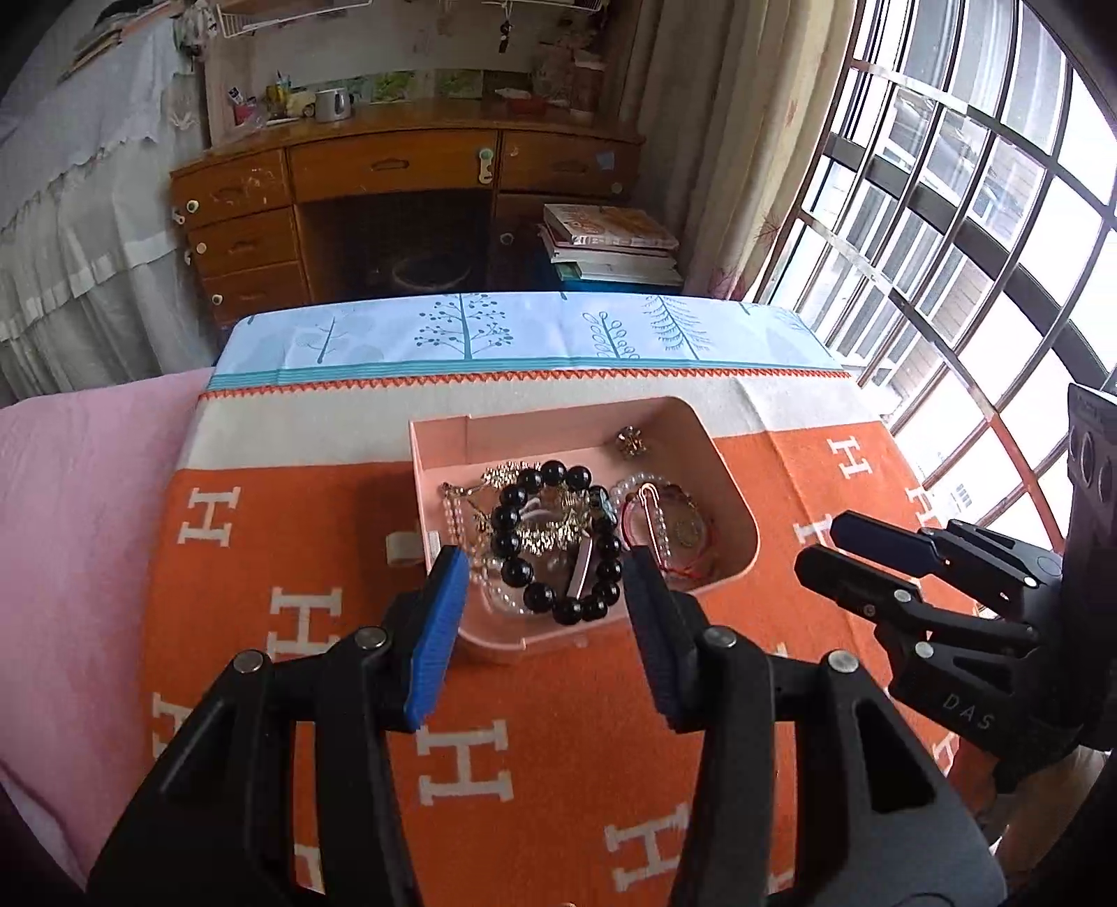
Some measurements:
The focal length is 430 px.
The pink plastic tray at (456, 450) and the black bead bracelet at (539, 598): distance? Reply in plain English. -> The 3D distance between the pink plastic tray at (456, 450) and the black bead bracelet at (539, 598) comes to 11.0 centimetres.
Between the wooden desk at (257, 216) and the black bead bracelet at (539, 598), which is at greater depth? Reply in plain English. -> From the camera's viewpoint, the farther of the wooden desk at (257, 216) and the black bead bracelet at (539, 598) is the wooden desk.
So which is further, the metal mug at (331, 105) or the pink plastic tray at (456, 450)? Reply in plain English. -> Between the metal mug at (331, 105) and the pink plastic tray at (456, 450), the more distant from the lens is the metal mug.
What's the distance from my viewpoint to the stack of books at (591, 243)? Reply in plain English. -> The stack of books at (591, 243) is at a depth of 76.1 centimetres.
